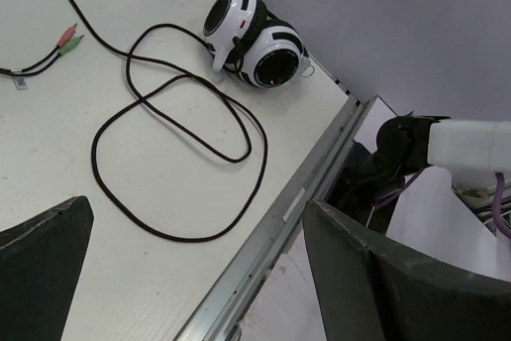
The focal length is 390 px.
how far is the green jack plug off the gripper centerline, left or right? Roughly is fine.
left by 15 cm
The distance from the gripper fingertips to the headphones is what? Roughly is fine.
41 cm
What distance along the pointing axis separates the jaws from the green jack plug? Roughly is fine.
31 cm
